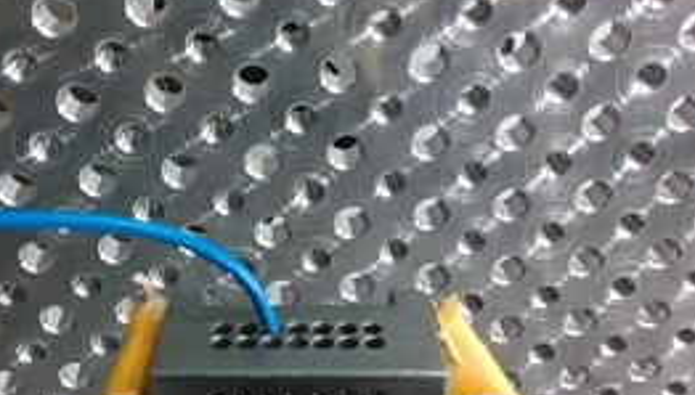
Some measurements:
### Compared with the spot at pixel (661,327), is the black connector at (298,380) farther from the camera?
No

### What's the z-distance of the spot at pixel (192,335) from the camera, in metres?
About 0.123 m

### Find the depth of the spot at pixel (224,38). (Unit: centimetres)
About 17.6 cm

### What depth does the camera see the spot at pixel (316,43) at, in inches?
About 7.1 in

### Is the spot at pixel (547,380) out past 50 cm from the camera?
No

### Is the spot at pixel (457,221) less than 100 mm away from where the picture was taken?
No

